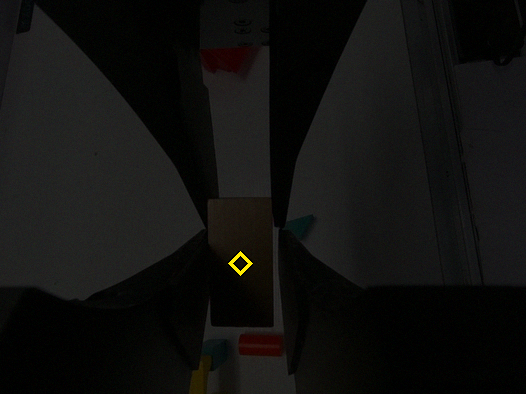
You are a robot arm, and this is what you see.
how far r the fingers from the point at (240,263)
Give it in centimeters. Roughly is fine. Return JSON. {"result_cm": 3}
